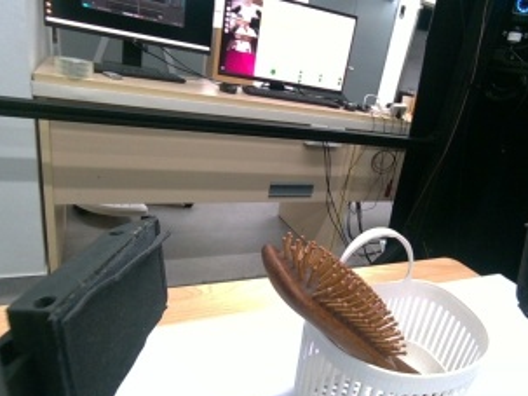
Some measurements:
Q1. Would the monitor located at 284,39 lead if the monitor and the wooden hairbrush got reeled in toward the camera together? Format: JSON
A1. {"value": "no"}

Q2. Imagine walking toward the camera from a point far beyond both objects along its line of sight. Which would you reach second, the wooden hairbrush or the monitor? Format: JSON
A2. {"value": "the wooden hairbrush"}

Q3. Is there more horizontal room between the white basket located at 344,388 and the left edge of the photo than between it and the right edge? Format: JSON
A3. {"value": "yes"}

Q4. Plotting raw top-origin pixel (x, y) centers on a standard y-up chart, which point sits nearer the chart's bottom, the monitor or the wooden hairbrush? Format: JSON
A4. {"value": "the monitor"}

